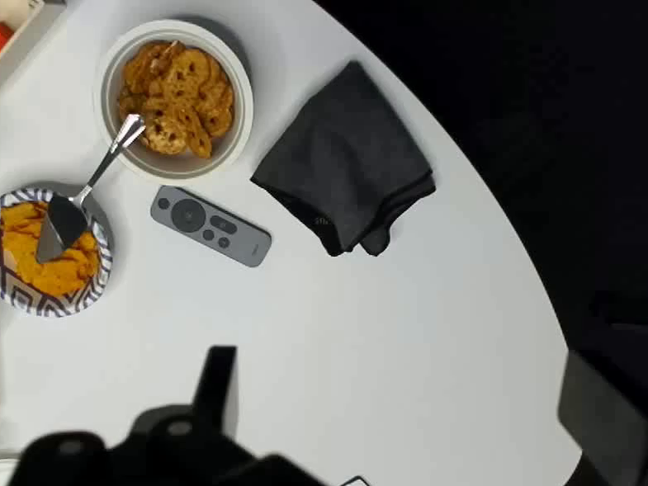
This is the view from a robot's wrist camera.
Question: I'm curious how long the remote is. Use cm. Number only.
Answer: 13.8

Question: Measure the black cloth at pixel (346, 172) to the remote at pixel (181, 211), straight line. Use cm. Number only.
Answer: 18.8

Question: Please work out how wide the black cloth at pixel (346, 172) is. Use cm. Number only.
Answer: 15.6

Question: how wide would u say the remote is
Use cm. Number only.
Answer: 4.7

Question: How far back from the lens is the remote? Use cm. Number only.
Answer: 68.0

